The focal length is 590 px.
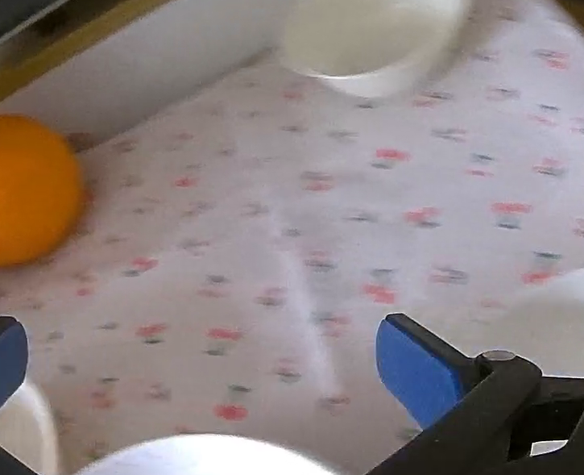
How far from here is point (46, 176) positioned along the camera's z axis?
34.6cm

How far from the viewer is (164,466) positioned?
0.740 feet

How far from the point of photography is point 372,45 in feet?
1.235

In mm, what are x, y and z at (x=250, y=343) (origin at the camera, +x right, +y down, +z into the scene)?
(-19, 52, 291)

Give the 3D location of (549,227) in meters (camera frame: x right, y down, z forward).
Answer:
(0.121, -0.003, 0.264)

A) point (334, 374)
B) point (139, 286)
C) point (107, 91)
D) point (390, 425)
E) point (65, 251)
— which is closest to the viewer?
point (390, 425)

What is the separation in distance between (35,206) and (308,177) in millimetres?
166

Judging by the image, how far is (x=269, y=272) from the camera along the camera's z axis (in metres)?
0.312

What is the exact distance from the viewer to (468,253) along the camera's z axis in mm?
275

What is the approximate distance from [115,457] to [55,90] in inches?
11.39

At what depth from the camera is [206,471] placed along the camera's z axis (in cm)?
22.2

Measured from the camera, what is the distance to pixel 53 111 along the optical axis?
420 millimetres

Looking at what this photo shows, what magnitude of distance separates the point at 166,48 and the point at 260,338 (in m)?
0.230

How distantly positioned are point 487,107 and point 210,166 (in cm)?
17.2

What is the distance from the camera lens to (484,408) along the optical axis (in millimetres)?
80

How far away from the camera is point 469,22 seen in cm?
35.5

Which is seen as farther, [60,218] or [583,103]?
[60,218]

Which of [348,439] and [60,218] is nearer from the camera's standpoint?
[348,439]

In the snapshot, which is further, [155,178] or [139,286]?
[155,178]

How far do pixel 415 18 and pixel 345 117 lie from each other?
0.083 metres

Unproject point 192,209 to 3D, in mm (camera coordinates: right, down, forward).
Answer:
(-59, -17, 356)

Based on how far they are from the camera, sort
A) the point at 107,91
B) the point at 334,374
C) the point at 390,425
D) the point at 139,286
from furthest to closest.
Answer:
the point at 107,91, the point at 139,286, the point at 334,374, the point at 390,425

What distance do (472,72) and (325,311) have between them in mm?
166
